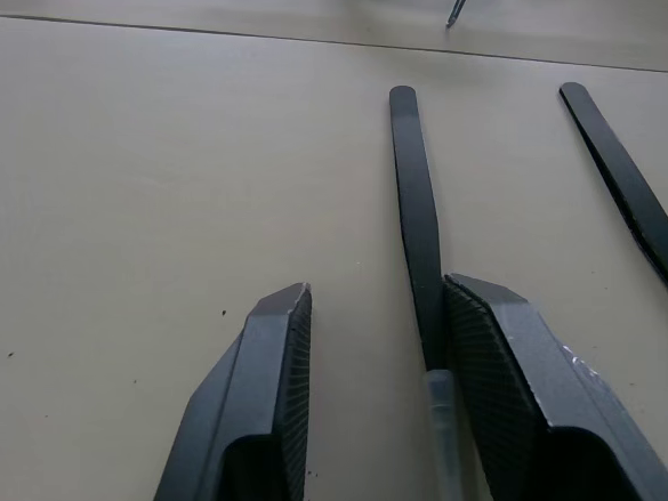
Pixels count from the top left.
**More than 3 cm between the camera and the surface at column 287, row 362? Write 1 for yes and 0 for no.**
1

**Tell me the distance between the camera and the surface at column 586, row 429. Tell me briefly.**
Depth: 5.6 cm.

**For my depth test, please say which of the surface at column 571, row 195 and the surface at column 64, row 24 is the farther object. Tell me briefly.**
The surface at column 64, row 24 is farther.

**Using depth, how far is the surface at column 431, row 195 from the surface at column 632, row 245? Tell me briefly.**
That's roughly 5.3 cm.

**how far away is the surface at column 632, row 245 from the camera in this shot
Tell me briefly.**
Roughly 11.5 cm from the viewpoint.

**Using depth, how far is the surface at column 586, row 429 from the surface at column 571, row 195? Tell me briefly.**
About 8.4 cm, straight-line.

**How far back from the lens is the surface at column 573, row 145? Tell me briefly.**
13.5 cm.

